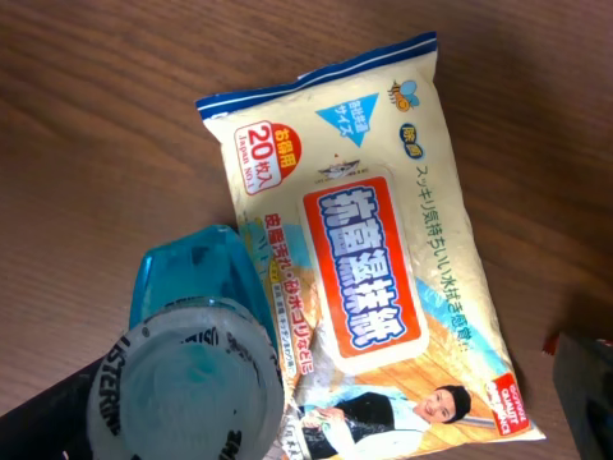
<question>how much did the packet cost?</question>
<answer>i can't tell its price from the photo.</answer>
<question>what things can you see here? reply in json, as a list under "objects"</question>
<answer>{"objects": ["bottle with teal liquid and a clear cap", "cream and orange packet with japanese text", "dark wooden surface", "dark gripper parts at the edges", "small red thing at the right"]}</answer>
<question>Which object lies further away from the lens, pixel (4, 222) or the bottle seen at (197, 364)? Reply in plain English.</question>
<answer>Of pixel (4, 222) and the bottle seen at (197, 364), the one with the larger depth is pixel (4, 222).</answer>
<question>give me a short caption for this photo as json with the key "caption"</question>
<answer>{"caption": "a gripper's view of a mouthwash bottle and a packet of wipes on a dark wooden surface"}</answer>
